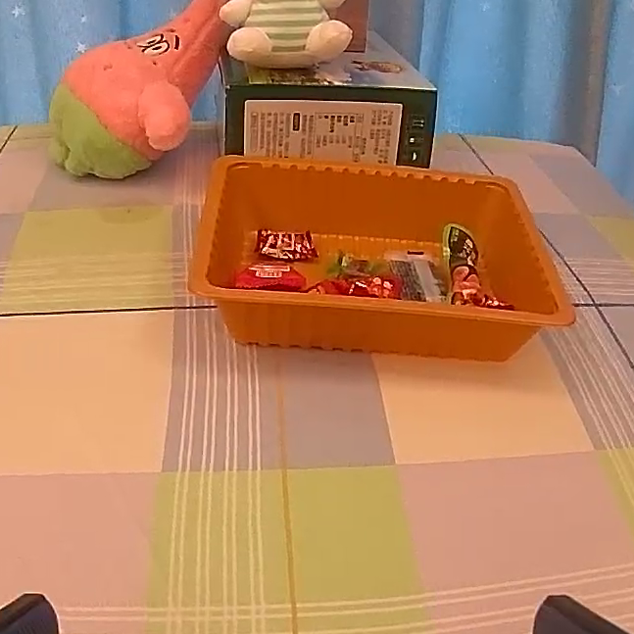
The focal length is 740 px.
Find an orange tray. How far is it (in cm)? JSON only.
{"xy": [372, 213], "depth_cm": 64.1}
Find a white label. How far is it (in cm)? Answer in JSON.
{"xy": [279, 128], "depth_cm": 65.4}
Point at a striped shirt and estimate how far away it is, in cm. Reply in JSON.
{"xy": [279, 9], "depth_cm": 60.6}
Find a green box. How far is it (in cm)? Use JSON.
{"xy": [362, 107], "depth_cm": 64.8}
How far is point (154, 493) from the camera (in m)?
0.434
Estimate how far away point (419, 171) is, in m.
0.623
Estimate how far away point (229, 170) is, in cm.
60.8
